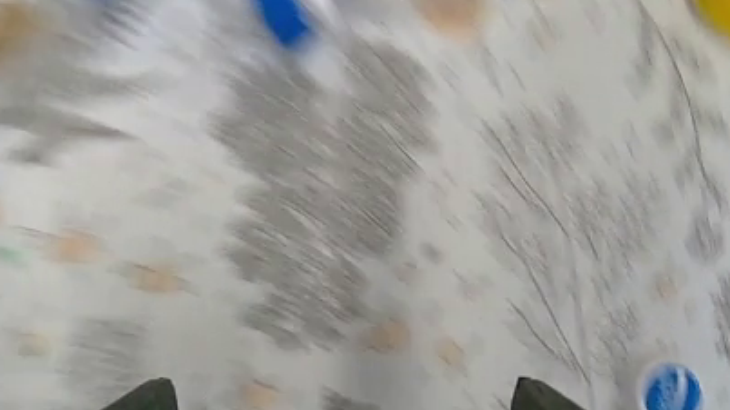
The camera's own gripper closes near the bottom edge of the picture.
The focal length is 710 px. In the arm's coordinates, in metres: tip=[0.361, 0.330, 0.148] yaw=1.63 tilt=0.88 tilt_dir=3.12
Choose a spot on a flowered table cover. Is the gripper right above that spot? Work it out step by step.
Flowered table cover: at (397, 224)
Spot straight below the gripper: (317, 353)
Error right in the image ≈ 0.033 m
Error up in the image ≈ 0.053 m
Image right, in the arm's axes = (cos(yaw), sin(yaw)) = (cos(1.63), sin(1.63)) = (-0.059, 0.998)
Image up, in the arm's axes = (-sin(yaw), cos(yaw)) = (-0.998, -0.059)
Move = error right · image right + error up · image up = 0.033 · (-0.059, 0.998) + 0.053 · (-0.998, -0.059) = (-0.055, 0.030) m
New position = tip + move = (0.361, 0.330) + (-0.055, 0.030) = (0.306, 0.360) m
Length of the move = √((-0.055)² + 0.030²) = 0.063 m
Lined up (within 0.02 m)? 0.063 ≥ 0.02, so no
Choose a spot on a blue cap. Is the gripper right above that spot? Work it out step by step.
Blue cap: at (281, 8)
Spot straight below the gripper: (317, 353)
Error right in the image ≈ -0.015 m
Error up in the image ≈ 0.127 m
Image right, in the arm's axes = (cos(yaw), sin(yaw)) = (cos(1.63), sin(1.63)) = (-0.059, 0.998)
Image up, in the arm's axes = (-sin(yaw), cos(yaw)) = (-0.998, -0.059)
Move = error right · image right + error up · image up = -0.015 · (-0.059, 0.998) + 0.127 · (-0.998, -0.059) = (-0.126, -0.022) m
New position = tip + move = (0.361, 0.330) + (-0.126, -0.022) = (0.235, 0.308) m
Length of the move = √((-0.126)² + (-0.022)²) = 0.128 m
Lined up (within 0.02 m)? 0.128 ≥ 0.02, so no
